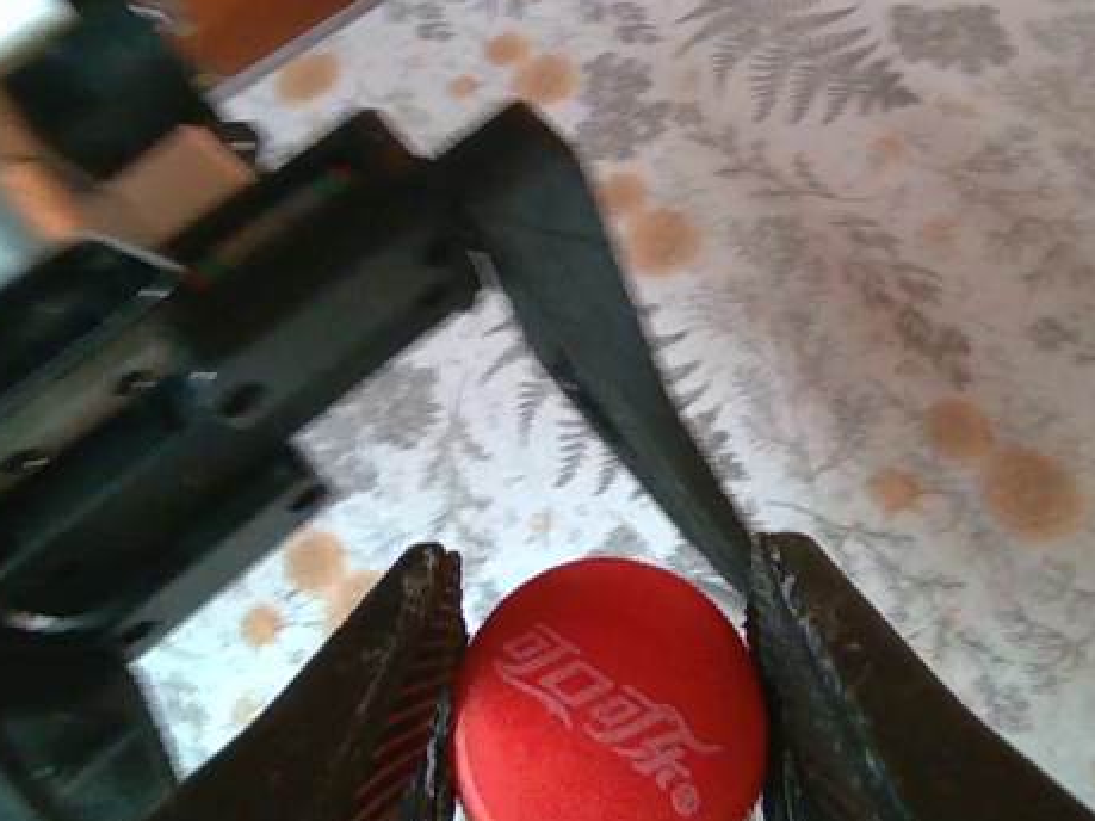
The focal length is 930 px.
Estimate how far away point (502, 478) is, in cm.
45.8
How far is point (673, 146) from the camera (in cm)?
53.3
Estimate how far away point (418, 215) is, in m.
0.14
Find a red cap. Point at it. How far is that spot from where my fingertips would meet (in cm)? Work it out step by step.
Where the fingertips would meet: pixel (602, 584), depth ≈ 9.6 cm
Red cap: pixel (609, 717), depth ≈ 7.7 cm
Ahead = object depth − fingertip depth = 7.7 − 9.6 = -1.9 cm
Right of the fingertips ≈ 0.0 cm
Down from the fingertips ≈ 0.5 cm
Total distance = √(ahead² + right² + down²) = √((-1.9)² + 0.0² + 0.5²) = 2.0 cm
